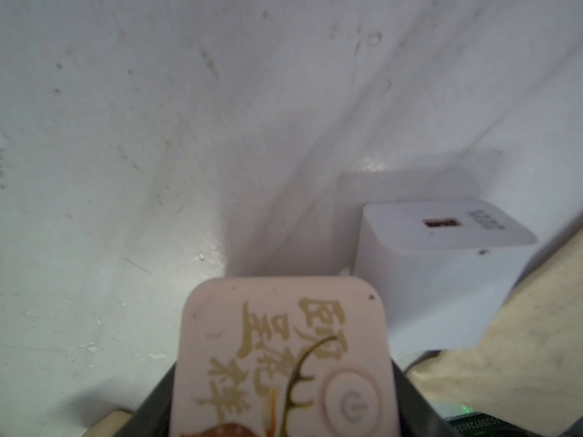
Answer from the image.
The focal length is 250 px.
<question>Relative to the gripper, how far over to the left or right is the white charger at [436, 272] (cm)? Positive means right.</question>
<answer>4.8</answer>
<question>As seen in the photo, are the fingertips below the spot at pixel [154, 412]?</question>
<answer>no</answer>
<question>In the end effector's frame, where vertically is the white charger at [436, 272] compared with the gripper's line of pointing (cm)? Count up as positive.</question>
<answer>3.8</answer>
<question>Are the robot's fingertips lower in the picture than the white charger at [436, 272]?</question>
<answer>yes</answer>
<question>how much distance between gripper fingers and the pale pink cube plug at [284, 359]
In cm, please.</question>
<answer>4.1</answer>
